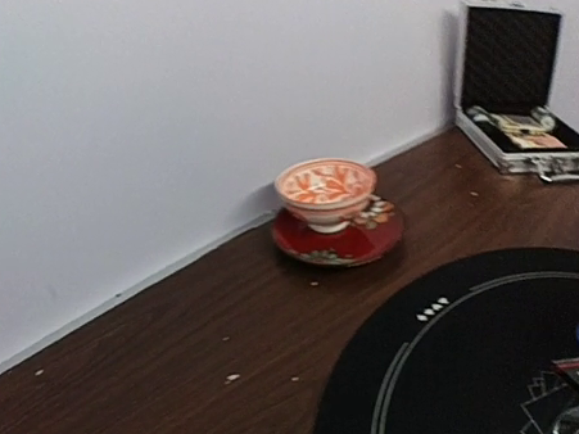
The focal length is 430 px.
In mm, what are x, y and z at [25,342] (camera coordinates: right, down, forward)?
(-311, 138, 425)

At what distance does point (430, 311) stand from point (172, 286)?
0.281m

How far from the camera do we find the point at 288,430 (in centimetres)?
30.8

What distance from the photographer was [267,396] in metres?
0.338

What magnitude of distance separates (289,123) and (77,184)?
11.09 inches

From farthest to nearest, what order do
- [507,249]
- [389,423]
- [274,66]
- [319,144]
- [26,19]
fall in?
[319,144] > [274,66] > [507,249] > [26,19] > [389,423]

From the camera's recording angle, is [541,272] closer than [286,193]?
Yes

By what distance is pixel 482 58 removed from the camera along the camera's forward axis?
0.708 meters

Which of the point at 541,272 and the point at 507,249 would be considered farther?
the point at 507,249

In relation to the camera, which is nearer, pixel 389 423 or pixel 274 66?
pixel 389 423

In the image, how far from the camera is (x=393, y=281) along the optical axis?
0.438 metres

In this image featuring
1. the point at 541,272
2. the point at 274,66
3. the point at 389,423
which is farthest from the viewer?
the point at 274,66

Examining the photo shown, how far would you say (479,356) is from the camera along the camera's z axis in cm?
33.9

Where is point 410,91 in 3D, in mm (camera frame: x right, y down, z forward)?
(205, -218, 705)

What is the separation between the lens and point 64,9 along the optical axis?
1.128ft

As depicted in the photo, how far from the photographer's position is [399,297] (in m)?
0.416

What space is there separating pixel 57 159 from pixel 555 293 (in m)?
0.530

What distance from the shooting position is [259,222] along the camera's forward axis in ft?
1.892

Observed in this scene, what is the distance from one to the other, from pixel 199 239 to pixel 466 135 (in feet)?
1.683

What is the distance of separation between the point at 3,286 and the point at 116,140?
0.656 ft

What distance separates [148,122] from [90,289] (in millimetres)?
202

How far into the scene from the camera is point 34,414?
33.6 centimetres

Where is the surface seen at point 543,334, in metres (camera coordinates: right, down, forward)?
(0.239, 0.105, 0.346)
